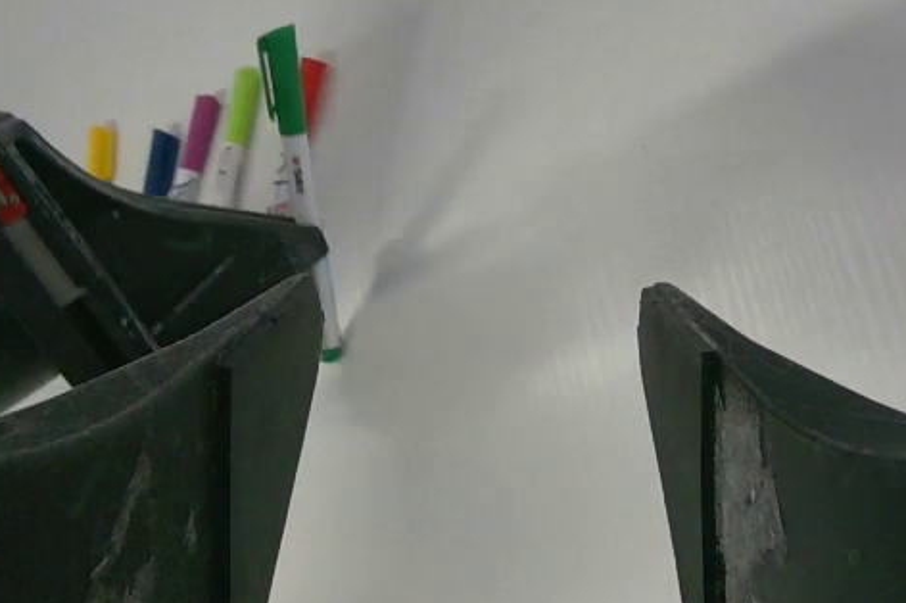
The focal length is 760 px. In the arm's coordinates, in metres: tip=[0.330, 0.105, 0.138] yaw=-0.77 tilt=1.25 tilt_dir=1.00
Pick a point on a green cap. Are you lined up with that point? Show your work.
Green cap: pixel (246, 91)
Going straight down, the gripper lands at: (690, 356)
Gap right in the picture ≈ -0.220 m
Gap up in the picture ≈ 0.146 m
Picture right, in the arm's axes = (cos(yaw), sin(yaw)) = (cos(-0.77), sin(-0.77)) = (0.718, -0.696)
Picture up, in the arm's axes = (-sin(yaw), cos(yaw)) = (0.696, 0.718)
Move = gap right * picture right + gap up * picture up = -0.220 * (0.718, -0.696) + 0.146 * (0.696, 0.718) = (-0.056, 0.258) m
New position = tip + move = (0.330, 0.105) + (-0.056, 0.258) = (0.274, 0.363) m
Distance to move = sqrt((-0.056)^2 + 0.258^2) = 0.264 m
Lined up (within 0.02 m)? 0.264 >= 0.02, so no
